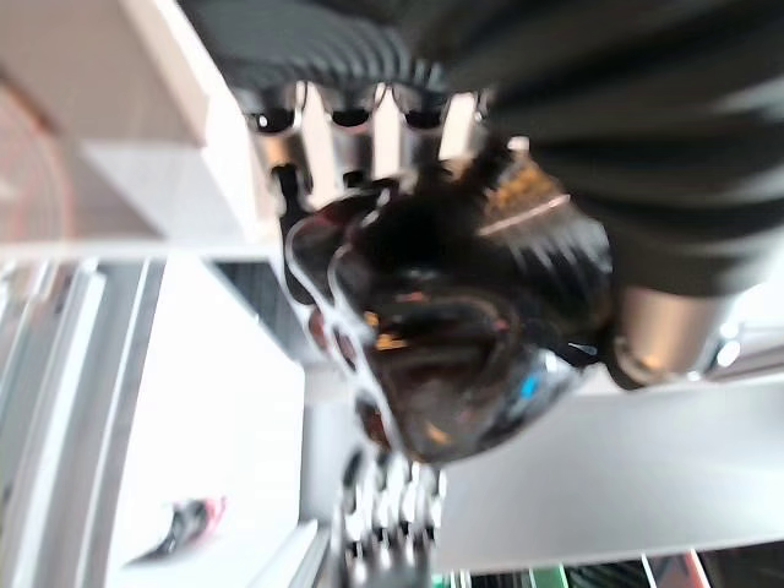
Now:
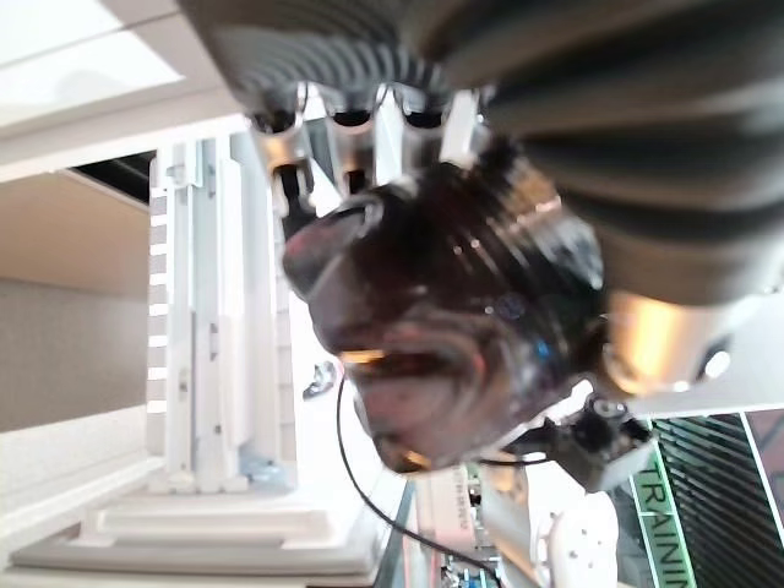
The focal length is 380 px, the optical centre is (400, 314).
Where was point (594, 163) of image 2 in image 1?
on the gripper
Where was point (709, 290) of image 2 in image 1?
on the gripper
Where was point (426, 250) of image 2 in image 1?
moved
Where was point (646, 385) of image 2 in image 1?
on the gripper
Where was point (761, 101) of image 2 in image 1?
on the gripper
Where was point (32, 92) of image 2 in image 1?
out of view
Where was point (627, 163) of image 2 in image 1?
on the gripper
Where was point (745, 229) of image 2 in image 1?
on the gripper
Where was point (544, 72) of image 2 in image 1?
on the gripper
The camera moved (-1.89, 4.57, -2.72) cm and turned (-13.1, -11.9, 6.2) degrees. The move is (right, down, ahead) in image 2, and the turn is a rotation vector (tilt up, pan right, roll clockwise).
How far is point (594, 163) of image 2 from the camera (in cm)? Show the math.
In image 1: it moves with the camera, so can't triangulate
Estimated depth ≈ 5.4 cm
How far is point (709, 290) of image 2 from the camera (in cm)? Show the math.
In image 1: it moves with the camera, so can't triangulate
Estimated depth ≈ 5.8 cm
